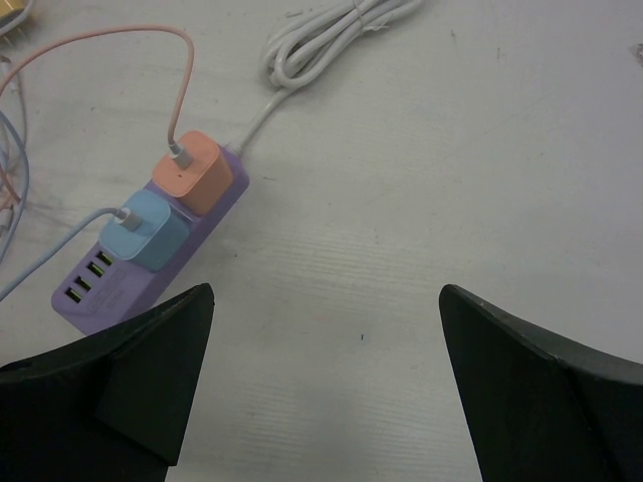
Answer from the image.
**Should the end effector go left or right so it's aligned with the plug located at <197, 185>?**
left

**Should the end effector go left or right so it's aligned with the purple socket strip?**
left

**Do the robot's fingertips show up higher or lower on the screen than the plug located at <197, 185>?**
lower

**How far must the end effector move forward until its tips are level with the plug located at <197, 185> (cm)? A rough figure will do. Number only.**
10

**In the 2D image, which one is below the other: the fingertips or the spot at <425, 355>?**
the spot at <425, 355>

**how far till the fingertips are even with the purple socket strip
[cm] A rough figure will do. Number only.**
6

